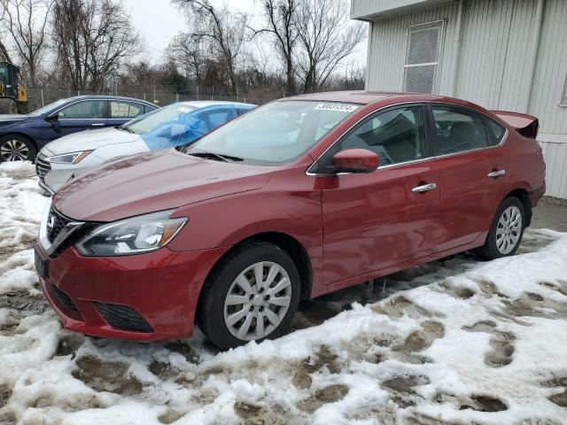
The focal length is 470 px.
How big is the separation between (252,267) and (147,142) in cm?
399

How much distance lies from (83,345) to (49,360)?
21 centimetres

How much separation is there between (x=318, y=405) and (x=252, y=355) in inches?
20.4

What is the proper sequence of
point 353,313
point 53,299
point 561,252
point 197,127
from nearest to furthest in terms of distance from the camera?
point 53,299, point 353,313, point 561,252, point 197,127

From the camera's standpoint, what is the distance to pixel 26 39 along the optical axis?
1332 inches

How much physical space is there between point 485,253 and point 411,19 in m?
6.83

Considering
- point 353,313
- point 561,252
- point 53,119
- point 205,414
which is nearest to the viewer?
point 205,414

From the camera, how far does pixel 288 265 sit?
9.59ft

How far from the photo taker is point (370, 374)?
2.70m

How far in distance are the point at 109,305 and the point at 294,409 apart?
1108 mm

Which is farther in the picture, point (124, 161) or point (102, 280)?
point (124, 161)

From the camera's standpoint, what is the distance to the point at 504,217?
176 inches

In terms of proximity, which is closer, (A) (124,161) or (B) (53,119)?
(A) (124,161)

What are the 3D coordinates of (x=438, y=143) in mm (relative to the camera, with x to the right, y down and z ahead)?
(1240, -551, 3799)

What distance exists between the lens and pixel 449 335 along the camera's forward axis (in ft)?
10.3

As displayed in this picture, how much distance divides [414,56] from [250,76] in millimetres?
33297

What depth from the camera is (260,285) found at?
9.31ft

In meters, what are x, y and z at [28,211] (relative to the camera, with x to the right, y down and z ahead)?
(-3.16, -0.02, 5.88)

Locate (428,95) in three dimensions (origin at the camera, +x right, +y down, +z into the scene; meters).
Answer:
(1.23, -1.00, 4.02)

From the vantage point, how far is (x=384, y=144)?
11.5 feet

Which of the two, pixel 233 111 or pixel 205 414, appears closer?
pixel 205 414

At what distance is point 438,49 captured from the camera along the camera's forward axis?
9234 mm

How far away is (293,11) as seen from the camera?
39781 mm
